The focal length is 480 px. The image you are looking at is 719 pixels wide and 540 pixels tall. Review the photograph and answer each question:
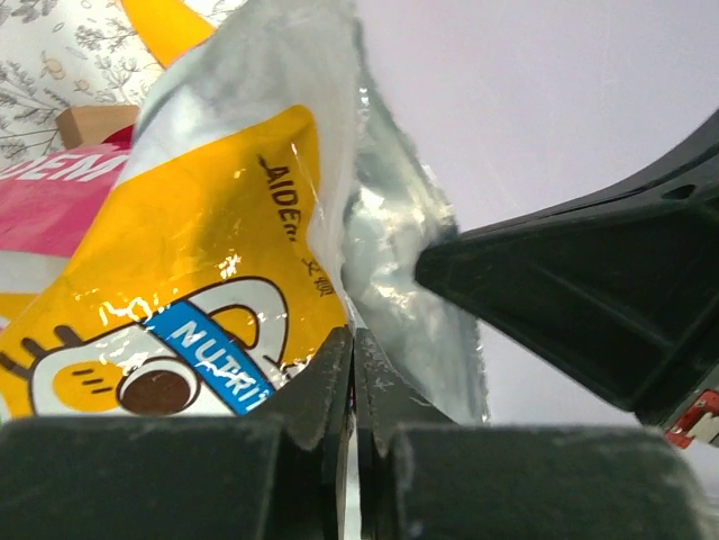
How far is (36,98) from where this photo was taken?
1.057ft

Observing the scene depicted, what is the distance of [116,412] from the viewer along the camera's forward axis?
157mm

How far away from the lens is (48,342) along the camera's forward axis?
144mm

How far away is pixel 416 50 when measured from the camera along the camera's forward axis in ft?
1.922

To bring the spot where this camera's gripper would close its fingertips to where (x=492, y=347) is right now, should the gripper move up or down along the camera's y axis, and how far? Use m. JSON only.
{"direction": "down", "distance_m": 0.103}

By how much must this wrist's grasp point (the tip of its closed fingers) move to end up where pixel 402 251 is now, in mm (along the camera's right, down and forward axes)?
(16, -26, 2)

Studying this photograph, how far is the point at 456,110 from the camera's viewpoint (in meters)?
0.601

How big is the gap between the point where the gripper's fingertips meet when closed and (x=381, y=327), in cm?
1.1

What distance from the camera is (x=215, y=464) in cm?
3.2

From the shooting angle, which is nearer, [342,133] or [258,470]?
[258,470]

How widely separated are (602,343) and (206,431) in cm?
15.1

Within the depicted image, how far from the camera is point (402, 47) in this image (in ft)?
1.937

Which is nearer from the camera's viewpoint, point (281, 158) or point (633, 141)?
point (281, 158)

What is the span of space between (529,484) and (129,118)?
382mm

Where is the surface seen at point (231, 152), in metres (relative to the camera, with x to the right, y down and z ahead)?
(-0.036, -0.033, 0.136)

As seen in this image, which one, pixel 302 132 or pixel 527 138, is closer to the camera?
pixel 302 132

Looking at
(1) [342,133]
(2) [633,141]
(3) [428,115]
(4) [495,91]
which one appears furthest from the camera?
(3) [428,115]

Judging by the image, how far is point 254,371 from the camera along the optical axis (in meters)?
0.165

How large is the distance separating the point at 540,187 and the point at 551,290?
19.32 inches

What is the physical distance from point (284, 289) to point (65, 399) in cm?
7.8

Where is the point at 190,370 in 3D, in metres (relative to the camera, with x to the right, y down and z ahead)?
(-0.056, 0.033, 0.158)

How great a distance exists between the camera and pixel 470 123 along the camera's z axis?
0.602 metres

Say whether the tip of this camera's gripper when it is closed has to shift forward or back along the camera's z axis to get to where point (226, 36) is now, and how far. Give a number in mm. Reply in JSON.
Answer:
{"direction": "back", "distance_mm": 24}

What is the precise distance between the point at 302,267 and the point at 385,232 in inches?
1.18

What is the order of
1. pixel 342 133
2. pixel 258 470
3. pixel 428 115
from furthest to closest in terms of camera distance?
pixel 428 115 > pixel 342 133 > pixel 258 470

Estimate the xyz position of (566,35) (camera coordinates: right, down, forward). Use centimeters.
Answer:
(21.9, -24.8, 51.0)
